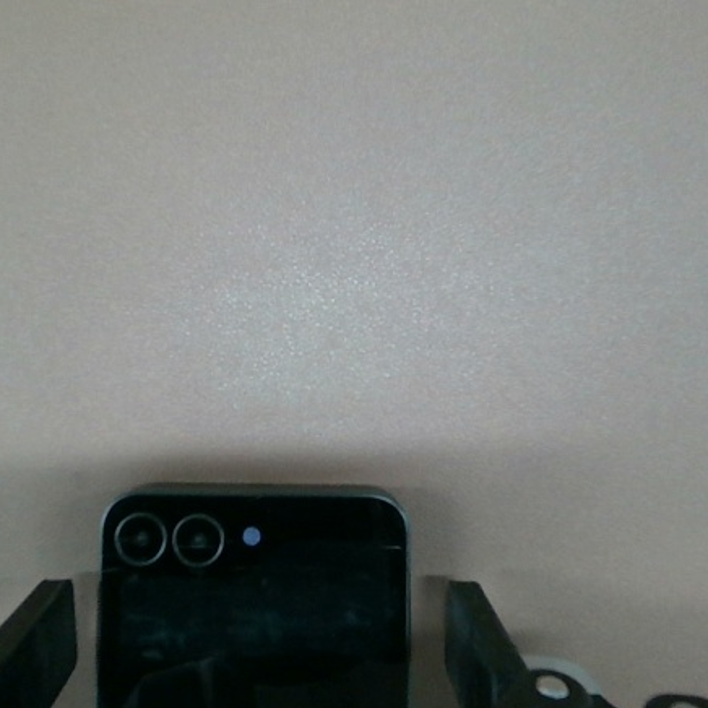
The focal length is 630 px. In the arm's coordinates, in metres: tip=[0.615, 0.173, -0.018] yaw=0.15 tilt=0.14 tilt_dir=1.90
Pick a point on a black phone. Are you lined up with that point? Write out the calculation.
Black phone: pixel (254, 609)
Going straight down, the gripper lands at: (261, 595)
Gap right in the picture ≈ 0.001 m
Gap up in the picture ≈ 0.004 m
Picture right, in the arm's axes = (cos(yaw), sin(yaw)) = (cos(0.15), sin(0.15)) = (0.989, 0.149)
Picture up, in the arm's axes = (-sin(yaw), cos(yaw)) = (-0.149, 0.989)
Move = gap right × picture right + gap up × picture up = 0.001 × (0.989, 0.149) + 0.004 × (-0.149, 0.989) = (0.000, 0.004) m
New position = tip + move = (0.615, 0.173) + (0.000, 0.004) = (0.615, 0.177) m
Length of the move = √(0.000² + 0.004²) = 0.004 m
Lined up (within 0.02 m)? 0.004 < 0.02, so yes
